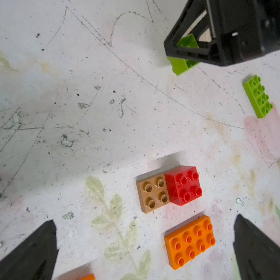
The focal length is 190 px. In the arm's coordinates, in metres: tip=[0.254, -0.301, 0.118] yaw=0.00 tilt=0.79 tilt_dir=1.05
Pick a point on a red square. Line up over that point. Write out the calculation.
Red square: at (183, 184)
Spot straight below the gripper: (99, 199)
Gap right in the picture ≈ 0.079 m
Gap up in the picture ≈ 0.013 m
Picture right, in the arm's axes = (cos(yaw), sin(yaw)) = (cos(0.00), sin(0.00)) = (1.000, 0.000)
Picture up, in the arm's axes = (-sin(yaw), cos(yaw)) = (0.000, 1.000)
Move = gap right * picture right + gap up * picture up = 0.079 * (1.000, 0.000) + 0.013 * (0.000, 1.000) = (0.079, 0.013) m
New position = tip + move = (0.254, -0.301) + (0.079, 0.013) = (0.333, -0.288) m
Length of the move = sqrt(0.079^2 + 0.013^2) = 0.080 m
Lined up before the move (within 0.02 m)? 0.080 >= 0.02, so no
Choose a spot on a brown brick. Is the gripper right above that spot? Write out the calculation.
Brown brick: at (152, 194)
Spot straight below the gripper: (99, 199)
Gap right in the picture ≈ 0.055 m
Gap up in the picture ≈ 0.002 m
Picture right, in the arm's axes = (cos(yaw), sin(yaw)) = (cos(0.00), sin(0.00)) = (1.000, 0.000)
Picture up, in the arm's axes = (-sin(yaw), cos(yaw)) = (0.000, 1.000)
Move = gap right * picture right + gap up * picture up = 0.055 * (1.000, 0.000) + 0.002 * (0.000, 1.000) = (0.055, 0.002) m
New position = tip + move = (0.254, -0.301) + (0.055, 0.002) = (0.309, -0.299) m
Length of the move = sqrt(0.055^2 + 0.002^2) = 0.055 m
Lined up (within 0.02 m)? 0.055 >= 0.02, so no
